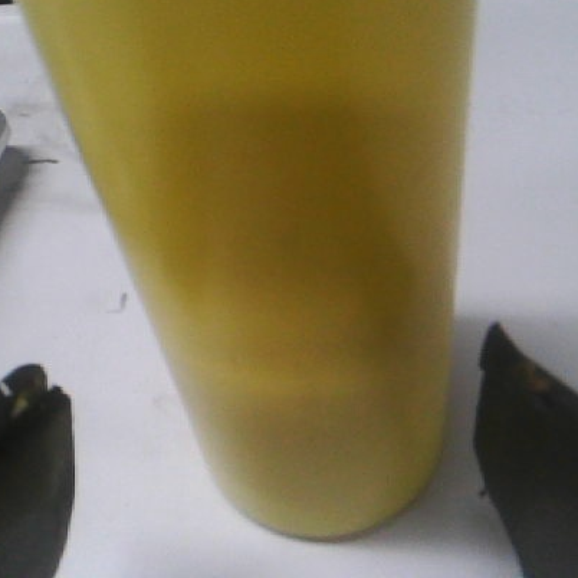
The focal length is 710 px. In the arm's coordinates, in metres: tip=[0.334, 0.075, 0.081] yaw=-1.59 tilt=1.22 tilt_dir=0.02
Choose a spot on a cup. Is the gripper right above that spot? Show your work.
Cup: at (253, 46)
Spot straight below the gripper: (272, 410)
Offset right in the image ≈ 0.007 m (as if seen from straight overhead; perspective puts the point's pixel left of the landing spot)
Offset up in the image ≈ 0.003 m
Image right, in the arm's axes = (cos(yaw), sin(yaw)) = (cos(-1.59), sin(-1.59)) = (-0.019, -1.000)
Image up, in the arm's axes = (-sin(yaw), cos(yaw)) = (1.000, -0.019)
Move = offset right × image right + offset up × image up = 0.007 × (-0.019, -1.000) + 0.003 × (1.000, -0.019) = (0.003, -0.007) m
New position = tip + move = (0.334, 0.075) + (0.003, -0.007) = (0.337, 0.068) m
Distance to move = √(0.003² + (-0.007)²) = 0.008 m
Lined up (within 0.02 m)? 0.008 < 0.02, so yes
